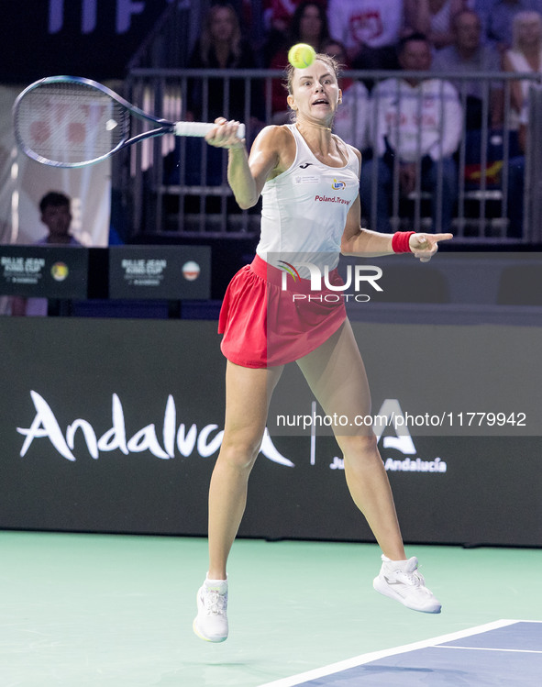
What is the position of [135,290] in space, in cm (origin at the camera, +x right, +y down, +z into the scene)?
(-73, -28, 1265)

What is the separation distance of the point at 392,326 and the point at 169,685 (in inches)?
184

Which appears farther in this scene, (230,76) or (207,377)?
(230,76)

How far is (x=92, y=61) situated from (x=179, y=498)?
6.33 metres

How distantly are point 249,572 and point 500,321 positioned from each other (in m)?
2.74

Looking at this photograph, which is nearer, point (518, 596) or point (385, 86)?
point (518, 596)

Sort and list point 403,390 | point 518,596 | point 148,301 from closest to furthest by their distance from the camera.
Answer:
point 518,596 → point 403,390 → point 148,301

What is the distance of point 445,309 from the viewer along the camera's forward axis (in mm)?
12227

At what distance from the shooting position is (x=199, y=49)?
17203 millimetres

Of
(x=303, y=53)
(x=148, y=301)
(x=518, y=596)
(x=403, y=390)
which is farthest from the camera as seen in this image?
(x=148, y=301)

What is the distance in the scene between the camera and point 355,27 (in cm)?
1756

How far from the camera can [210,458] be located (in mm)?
11469

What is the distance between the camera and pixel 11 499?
38.4ft

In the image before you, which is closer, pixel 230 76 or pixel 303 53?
pixel 303 53

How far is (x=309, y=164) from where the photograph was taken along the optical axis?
7.26m

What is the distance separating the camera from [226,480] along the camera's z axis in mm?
7309

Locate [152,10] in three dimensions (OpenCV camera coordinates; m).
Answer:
(-0.89, -2.49, 17.72)

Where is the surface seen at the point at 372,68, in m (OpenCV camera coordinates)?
(0.75, -2.02, 17.33)

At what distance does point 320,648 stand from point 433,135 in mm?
8974

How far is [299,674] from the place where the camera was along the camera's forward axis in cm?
688

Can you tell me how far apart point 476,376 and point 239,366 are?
13.3 ft

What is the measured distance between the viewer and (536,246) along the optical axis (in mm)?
15195

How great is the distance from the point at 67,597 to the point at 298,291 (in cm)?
228
